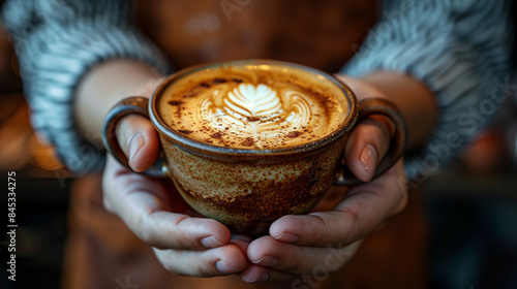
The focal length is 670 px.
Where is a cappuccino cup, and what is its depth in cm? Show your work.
Location: (253, 138)
Opposite edges: (102, 134), (404, 138)
Size in the image = sqrt((404 - 102)^2 + (138 - 134)^2) = 302 px
Real size ≈ 15.5 cm
Distance from the camera = focal length * real size / size in the image = 670 * 15.5 / 302 = 34.4 cm
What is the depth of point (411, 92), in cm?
45.5
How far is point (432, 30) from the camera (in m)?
0.49
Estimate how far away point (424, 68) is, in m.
0.47
